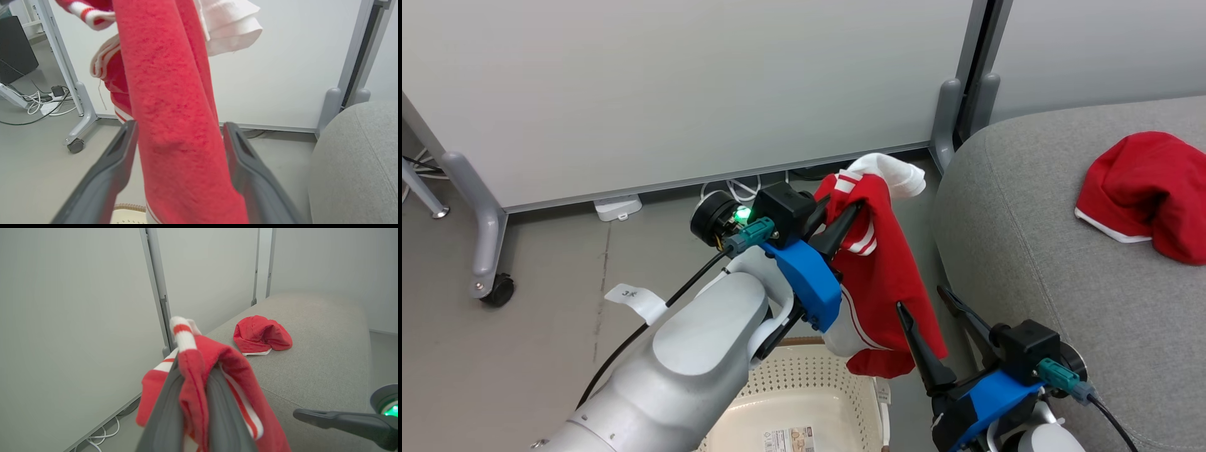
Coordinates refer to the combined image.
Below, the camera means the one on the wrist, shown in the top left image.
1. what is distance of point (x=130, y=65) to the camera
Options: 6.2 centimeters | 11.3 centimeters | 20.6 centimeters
11.3 centimeters
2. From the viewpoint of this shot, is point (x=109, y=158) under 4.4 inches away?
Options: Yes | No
Yes
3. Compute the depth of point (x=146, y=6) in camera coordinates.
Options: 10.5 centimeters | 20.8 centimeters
10.5 centimeters
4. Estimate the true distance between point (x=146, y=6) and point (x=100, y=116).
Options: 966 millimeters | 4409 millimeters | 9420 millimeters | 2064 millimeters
966 millimeters
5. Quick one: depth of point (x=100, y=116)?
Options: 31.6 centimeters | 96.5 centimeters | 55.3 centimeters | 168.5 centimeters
96.5 centimeters
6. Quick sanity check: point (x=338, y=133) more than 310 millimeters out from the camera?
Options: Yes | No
Yes
